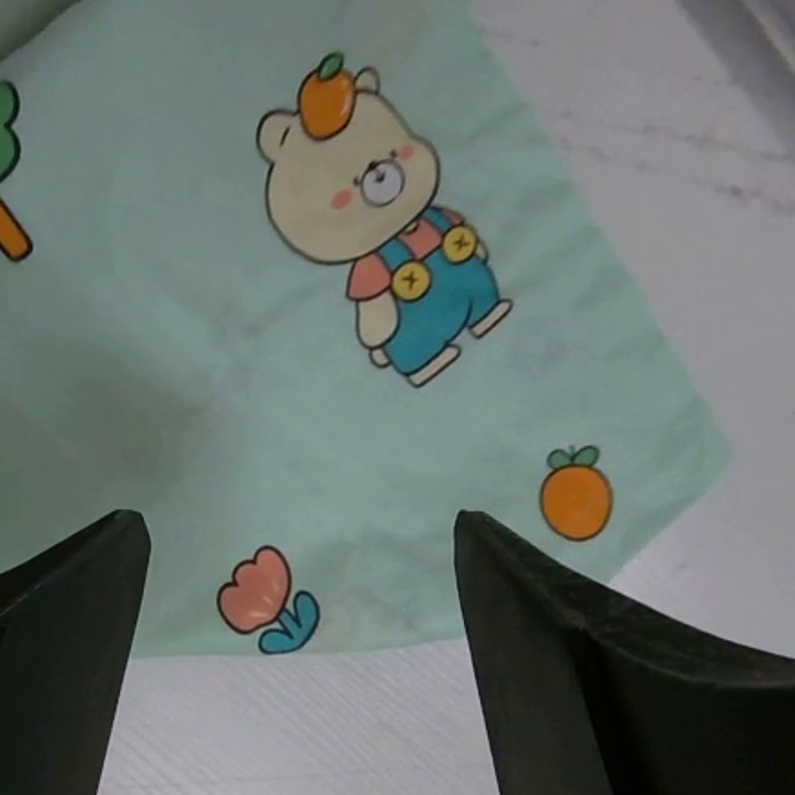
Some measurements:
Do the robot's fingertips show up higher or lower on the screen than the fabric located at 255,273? lower
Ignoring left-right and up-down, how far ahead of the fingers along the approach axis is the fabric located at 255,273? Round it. around 5 in
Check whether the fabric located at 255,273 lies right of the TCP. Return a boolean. false
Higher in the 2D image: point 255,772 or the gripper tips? the gripper tips
